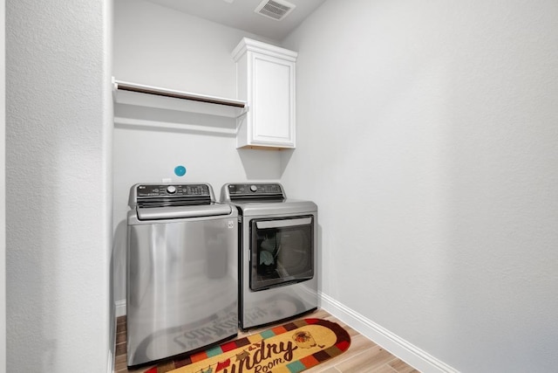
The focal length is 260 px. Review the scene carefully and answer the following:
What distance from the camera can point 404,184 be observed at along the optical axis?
1.59 metres

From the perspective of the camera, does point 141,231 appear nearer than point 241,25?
Yes

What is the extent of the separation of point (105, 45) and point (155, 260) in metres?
1.12

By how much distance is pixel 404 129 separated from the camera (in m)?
1.59

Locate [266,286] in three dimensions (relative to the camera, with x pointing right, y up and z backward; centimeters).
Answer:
(-9, -74, -196)

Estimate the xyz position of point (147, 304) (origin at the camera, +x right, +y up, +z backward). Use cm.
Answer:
(-77, -69, -155)

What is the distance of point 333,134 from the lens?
2.13 meters

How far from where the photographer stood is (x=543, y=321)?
3.53 ft

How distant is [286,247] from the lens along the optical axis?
2.07 meters

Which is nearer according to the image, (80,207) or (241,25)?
(80,207)

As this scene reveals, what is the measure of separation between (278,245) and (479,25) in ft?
5.67

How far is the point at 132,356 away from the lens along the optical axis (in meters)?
1.52

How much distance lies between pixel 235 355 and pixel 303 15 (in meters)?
2.73

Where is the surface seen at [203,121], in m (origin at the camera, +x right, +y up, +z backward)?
(-0.69, 0.59, -2.43)

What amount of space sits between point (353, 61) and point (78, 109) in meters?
1.72

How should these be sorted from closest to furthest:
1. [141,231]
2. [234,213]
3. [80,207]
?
1. [80,207]
2. [141,231]
3. [234,213]

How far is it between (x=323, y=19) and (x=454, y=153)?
5.21 feet

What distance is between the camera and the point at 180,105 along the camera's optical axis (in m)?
2.30

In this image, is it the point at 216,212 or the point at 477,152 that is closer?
the point at 477,152

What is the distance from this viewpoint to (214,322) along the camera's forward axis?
1.76 m

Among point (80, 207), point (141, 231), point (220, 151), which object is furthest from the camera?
point (220, 151)

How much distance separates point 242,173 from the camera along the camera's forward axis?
8.68 ft

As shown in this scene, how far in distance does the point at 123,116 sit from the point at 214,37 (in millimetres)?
1117
